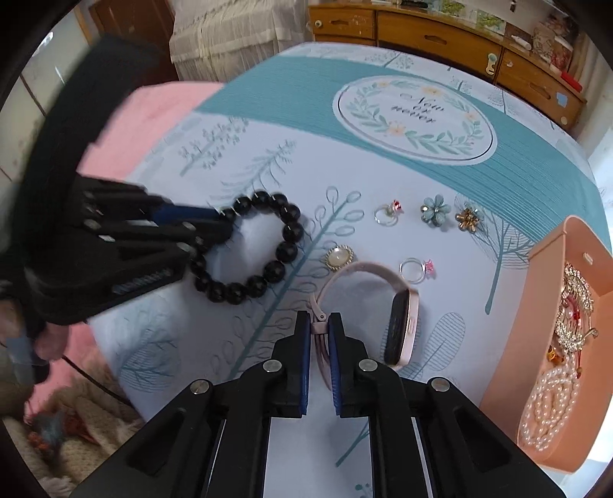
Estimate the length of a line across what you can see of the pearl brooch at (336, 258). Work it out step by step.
Physical span ≈ 2.0 cm
Opposite edges: (326, 264), (351, 250)
Apparent span = √((351 - 326)² + (264 - 250)²) = 29 px
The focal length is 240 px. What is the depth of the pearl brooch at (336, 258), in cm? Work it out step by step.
Distance from the camera = focal length × physical span / apparent span = 240 × 2.0 / 29 = 16.6 cm
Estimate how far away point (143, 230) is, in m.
0.090
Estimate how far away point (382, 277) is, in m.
0.143
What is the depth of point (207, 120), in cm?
26.6
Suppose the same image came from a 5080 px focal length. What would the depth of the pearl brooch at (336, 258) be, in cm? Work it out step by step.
Distance from the camera = focal length × physical span / apparent span = 5080 × 2.0 / 29 = 350.3 cm
